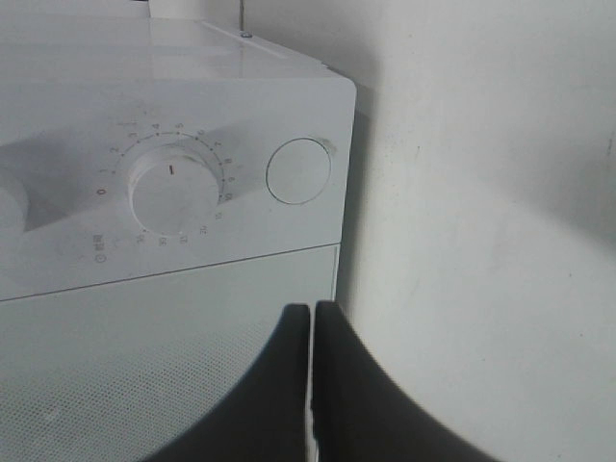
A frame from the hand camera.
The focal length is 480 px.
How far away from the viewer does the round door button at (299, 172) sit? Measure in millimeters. About 243 mm.
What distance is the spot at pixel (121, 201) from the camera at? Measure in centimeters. About 21.2 cm.
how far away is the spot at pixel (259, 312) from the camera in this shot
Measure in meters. About 0.271 m.
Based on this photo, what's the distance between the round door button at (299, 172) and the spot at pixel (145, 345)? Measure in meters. About 0.119 m.
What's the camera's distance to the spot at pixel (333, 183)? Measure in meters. About 0.253 m.
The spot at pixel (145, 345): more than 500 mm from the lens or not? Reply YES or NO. NO.
